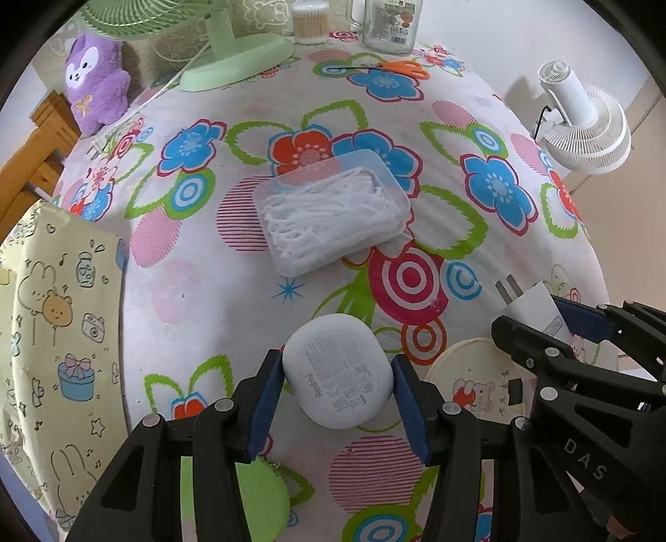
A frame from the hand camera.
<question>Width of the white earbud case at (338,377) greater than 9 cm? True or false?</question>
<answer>false</answer>
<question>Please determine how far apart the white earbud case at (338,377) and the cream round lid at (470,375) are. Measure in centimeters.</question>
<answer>9</answer>
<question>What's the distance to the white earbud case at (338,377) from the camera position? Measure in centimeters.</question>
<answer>10</answer>
